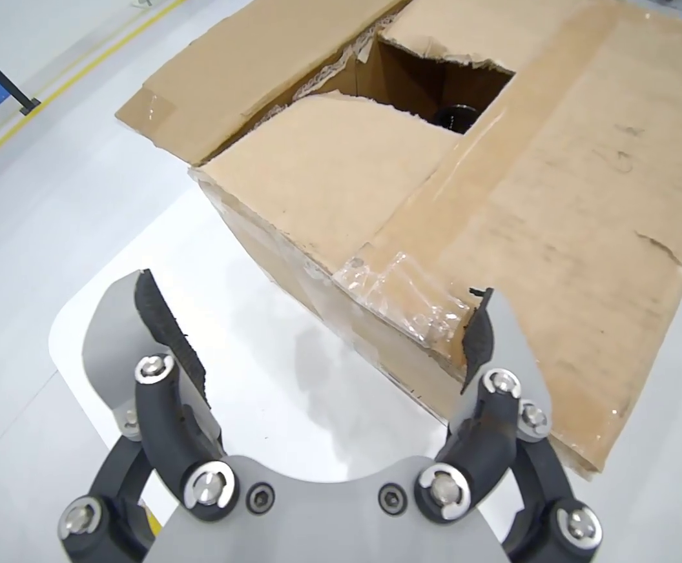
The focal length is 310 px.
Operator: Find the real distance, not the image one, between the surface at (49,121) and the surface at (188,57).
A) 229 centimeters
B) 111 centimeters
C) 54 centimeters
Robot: A) 229 centimeters
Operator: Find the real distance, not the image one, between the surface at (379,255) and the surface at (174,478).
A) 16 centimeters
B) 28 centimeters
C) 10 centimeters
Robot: C) 10 centimeters
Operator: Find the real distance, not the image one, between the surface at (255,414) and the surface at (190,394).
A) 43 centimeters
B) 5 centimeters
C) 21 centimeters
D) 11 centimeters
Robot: C) 21 centimeters
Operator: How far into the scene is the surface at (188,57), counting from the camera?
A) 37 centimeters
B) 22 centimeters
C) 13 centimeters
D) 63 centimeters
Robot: B) 22 centimeters
